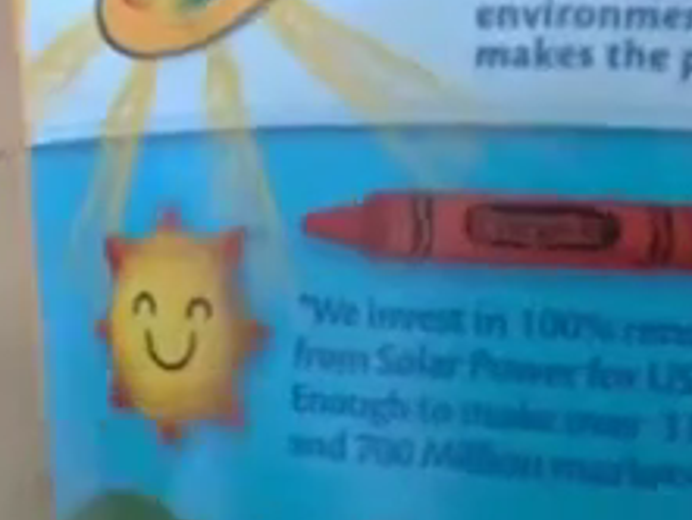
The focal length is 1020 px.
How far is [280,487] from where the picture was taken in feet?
0.206

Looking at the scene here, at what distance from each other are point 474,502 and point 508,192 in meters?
0.018

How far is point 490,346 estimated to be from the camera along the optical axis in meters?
0.059

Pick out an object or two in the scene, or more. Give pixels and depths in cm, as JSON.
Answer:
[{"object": "crayon box", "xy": [527, 415], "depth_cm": 5.9}]

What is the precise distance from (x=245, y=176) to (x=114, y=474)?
2.3 cm

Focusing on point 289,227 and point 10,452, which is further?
point 10,452

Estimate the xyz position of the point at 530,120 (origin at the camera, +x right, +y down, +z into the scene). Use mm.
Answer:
(10, -8, 59)

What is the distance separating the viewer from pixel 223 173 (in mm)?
65

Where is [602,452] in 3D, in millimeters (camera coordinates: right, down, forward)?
(15, 11, 58)

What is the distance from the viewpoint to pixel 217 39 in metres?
0.066

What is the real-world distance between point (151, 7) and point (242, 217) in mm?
15

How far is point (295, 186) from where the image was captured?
0.063 metres

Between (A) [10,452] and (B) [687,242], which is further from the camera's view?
(A) [10,452]

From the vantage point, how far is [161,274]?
0.220ft

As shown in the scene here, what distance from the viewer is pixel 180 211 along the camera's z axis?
0.066 m

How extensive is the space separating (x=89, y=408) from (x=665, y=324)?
1.55 inches

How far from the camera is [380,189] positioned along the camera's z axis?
0.061 metres
